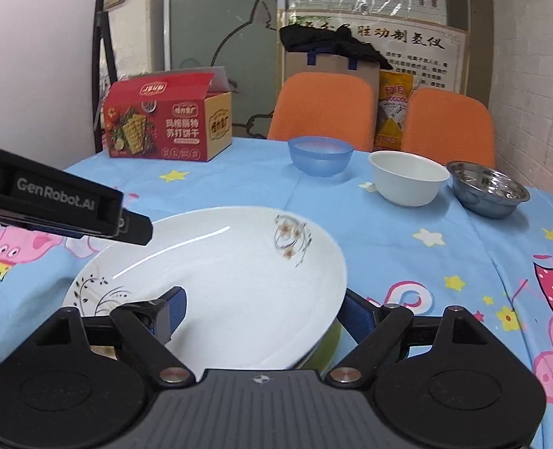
Which of point column 103, row 255 and point column 17, row 184 is at the greater distance from the camera? Point column 103, row 255 lies farther out.
Point column 105, row 38 is how far from the camera? (Unit: cm) 54.2 cm or so.
Depth difference? point column 316, row 0 vs. point column 323, row 122. (Unit: cm) That's about 17.6 cm.
How far away from the viewer does point column 197, row 80 sit? (Unit: cm) About 43.3 cm.
What distance is point column 487, row 174 from the camera at? (Unit: cm) The depth is 37.8 cm.
What distance is there between point column 103, row 255 and point column 323, row 122? (Unit: cm) The distance is about 88.4 cm.
